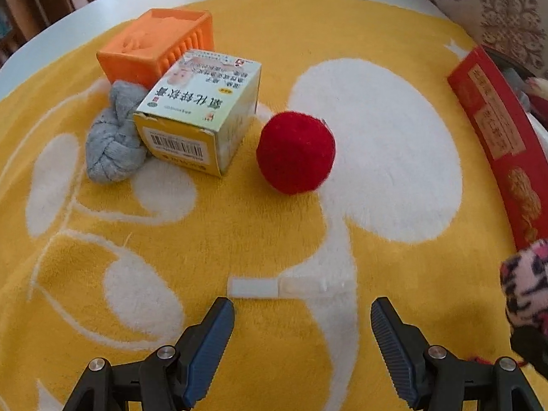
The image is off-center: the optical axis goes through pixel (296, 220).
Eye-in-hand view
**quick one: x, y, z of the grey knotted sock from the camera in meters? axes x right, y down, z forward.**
(-0.095, -0.045, 0.097)

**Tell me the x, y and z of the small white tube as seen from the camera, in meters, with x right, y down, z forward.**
(-0.012, 0.027, 0.127)

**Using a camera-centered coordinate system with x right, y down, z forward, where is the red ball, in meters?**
(-0.003, -0.037, 0.110)

